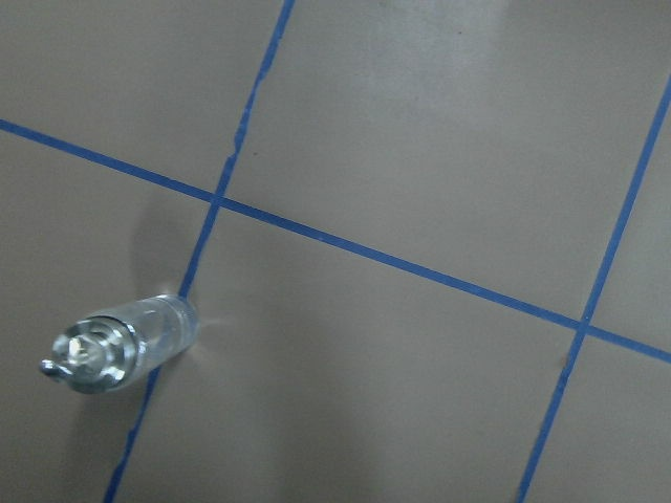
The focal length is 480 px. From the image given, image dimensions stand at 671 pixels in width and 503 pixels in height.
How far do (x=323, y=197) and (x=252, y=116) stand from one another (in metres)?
0.109

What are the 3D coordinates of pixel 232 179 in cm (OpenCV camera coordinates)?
(-10.6, -7.2, 49.4)

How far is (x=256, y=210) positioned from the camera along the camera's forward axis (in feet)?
1.625

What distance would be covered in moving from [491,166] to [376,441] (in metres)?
0.309

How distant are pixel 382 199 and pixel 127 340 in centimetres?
27.3

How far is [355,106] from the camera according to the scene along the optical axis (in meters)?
0.496

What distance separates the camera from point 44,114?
487mm

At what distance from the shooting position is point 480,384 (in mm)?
505

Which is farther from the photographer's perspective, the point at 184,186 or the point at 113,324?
the point at 184,186

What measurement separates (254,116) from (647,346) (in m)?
0.475

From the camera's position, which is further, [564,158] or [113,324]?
[564,158]

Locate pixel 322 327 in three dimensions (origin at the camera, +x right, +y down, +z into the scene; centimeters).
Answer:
(-1.5, 8.0, 49.9)

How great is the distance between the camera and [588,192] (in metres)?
0.504

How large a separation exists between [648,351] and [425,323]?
0.784 ft

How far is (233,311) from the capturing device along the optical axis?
497 mm

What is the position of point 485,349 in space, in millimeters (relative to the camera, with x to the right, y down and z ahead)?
(155, 104, 505)

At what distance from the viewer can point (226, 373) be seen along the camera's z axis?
19.59 inches

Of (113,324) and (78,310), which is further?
(78,310)

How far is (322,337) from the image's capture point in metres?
0.500

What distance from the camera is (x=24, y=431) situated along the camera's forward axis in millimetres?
492

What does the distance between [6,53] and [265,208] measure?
302mm
